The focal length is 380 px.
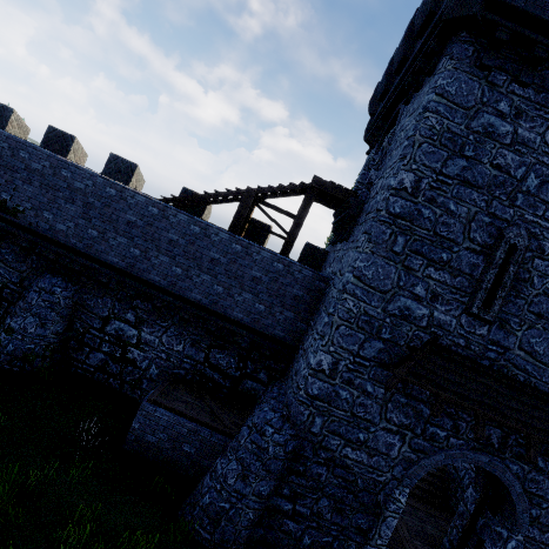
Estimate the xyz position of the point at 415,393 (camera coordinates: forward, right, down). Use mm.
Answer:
(9368, 3543, 2950)

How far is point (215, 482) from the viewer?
9301 mm

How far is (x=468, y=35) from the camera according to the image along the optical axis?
8.96 m

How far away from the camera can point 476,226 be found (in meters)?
9.11

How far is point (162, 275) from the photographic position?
1261 centimetres

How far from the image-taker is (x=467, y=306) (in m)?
9.18

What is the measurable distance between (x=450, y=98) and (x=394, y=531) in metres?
12.4

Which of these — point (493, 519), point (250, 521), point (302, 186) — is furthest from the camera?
point (302, 186)

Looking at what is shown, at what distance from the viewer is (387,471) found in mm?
9488

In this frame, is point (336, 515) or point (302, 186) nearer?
point (336, 515)

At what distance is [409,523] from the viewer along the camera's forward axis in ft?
40.5

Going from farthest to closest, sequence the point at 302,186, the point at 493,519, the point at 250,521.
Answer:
the point at 302,186 > the point at 493,519 > the point at 250,521

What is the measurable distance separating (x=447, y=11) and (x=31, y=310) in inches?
574

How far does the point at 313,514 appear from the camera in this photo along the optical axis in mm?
9376

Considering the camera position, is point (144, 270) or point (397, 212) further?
point (144, 270)

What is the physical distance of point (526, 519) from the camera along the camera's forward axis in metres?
9.32

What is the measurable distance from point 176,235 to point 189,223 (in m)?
0.58

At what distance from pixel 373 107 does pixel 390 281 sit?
12818 mm

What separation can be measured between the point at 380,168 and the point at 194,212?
8456mm

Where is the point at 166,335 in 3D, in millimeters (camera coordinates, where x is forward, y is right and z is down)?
(13209, -3710, 2088)

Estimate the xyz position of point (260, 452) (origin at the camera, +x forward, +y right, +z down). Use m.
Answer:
(9.19, -0.32, 4.25)

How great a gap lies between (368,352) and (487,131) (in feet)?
20.3

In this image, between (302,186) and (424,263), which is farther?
(302,186)
